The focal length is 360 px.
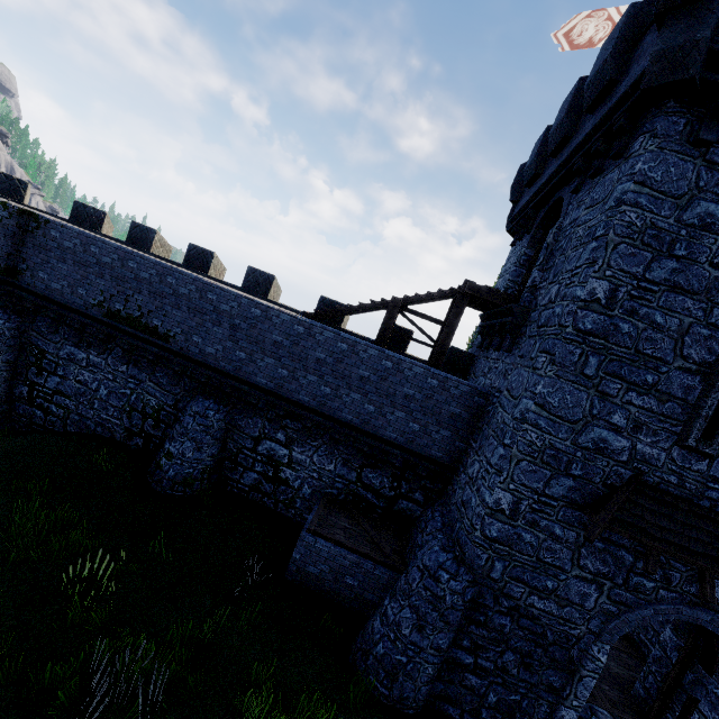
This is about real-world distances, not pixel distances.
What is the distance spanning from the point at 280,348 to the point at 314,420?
2572 millimetres

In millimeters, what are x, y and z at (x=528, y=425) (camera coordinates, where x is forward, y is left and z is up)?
(7895, -3713, -1443)

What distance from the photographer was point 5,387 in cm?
1299

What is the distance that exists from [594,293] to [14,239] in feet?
58.2

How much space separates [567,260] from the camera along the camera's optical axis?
29.3ft

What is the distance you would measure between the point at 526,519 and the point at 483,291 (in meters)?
6.49

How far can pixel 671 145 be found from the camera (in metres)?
7.17

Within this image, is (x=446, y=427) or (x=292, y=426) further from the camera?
(x=292, y=426)

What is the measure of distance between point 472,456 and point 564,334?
4.30 metres

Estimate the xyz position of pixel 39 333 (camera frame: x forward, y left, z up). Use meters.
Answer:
(13.17, 11.71, 0.97)

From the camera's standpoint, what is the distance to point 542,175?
44.9 feet

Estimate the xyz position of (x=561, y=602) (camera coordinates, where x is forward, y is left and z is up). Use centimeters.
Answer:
(795, -446, -538)

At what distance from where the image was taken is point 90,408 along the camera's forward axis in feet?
43.0

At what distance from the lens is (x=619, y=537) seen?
25.3 feet

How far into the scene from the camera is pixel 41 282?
12.5m

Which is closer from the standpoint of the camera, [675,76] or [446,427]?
[675,76]

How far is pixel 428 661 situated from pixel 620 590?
4420mm

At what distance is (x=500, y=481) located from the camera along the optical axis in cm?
805

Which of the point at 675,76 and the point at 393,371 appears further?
the point at 393,371

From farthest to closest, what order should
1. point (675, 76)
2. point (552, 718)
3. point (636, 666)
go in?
1. point (636, 666)
2. point (552, 718)
3. point (675, 76)

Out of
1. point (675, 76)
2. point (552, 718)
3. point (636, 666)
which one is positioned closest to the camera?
point (675, 76)

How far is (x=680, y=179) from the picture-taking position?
718 cm

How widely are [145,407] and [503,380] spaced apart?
1207 cm
